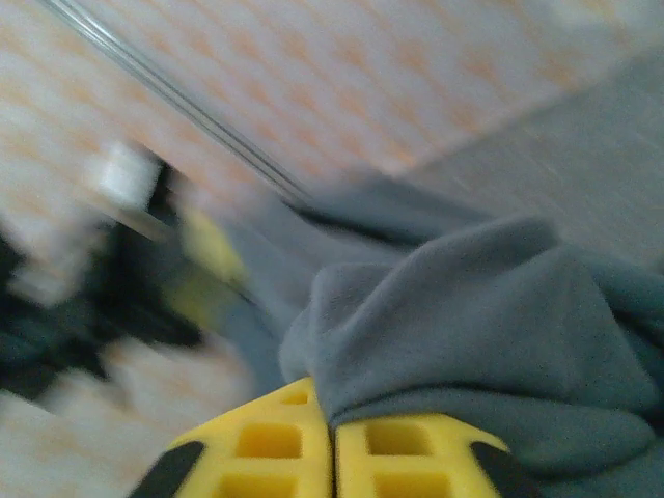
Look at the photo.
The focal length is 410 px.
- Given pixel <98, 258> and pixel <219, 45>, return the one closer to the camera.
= pixel <98, 258>
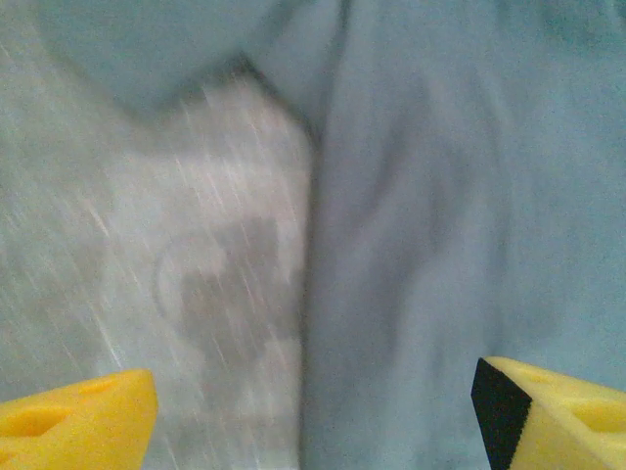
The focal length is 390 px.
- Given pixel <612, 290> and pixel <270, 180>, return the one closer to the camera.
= pixel <270, 180>
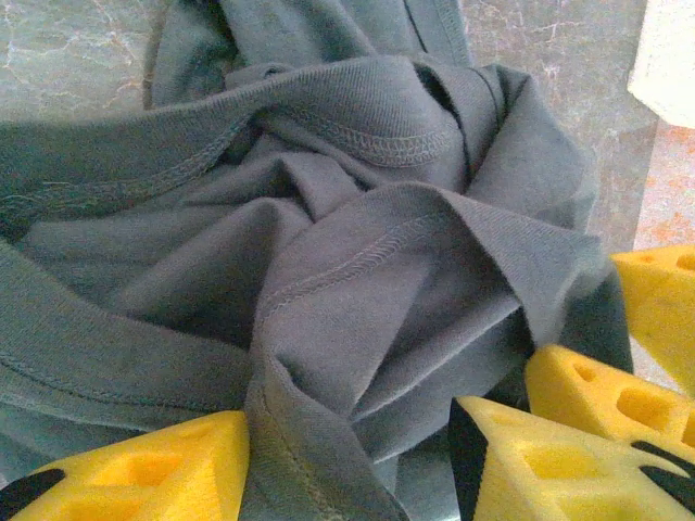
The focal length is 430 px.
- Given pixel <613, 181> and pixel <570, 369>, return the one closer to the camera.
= pixel <570, 369>
